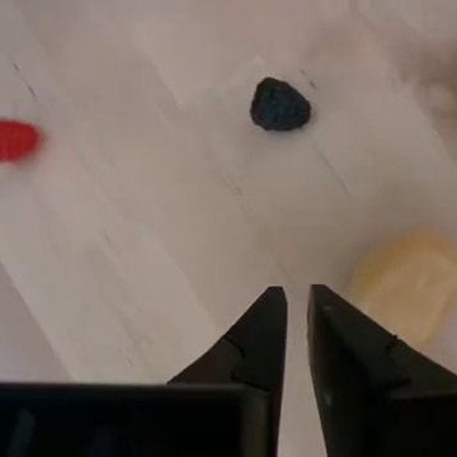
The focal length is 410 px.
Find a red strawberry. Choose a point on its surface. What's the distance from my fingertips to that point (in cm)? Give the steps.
Where the fingertips would meet: at (298, 304), depth: about 11.0 cm
Red strawberry: at (6, 137), depth: about 21.0 cm
Forward = object depth - fingertip depth = 21.0 - 11.0 = 10.0 cm
Right of the fingertips: about -14.1 cm
Down from the fingertips: about -6.8 cm
Distance = sqrt(forward^2 + right^2 + down^2) = sqrt(10.0^2 + (-14.1)^2 + (-6.8)^2) = 18.6 cm
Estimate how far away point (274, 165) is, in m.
0.192
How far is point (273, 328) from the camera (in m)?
0.079
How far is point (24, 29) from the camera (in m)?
0.221
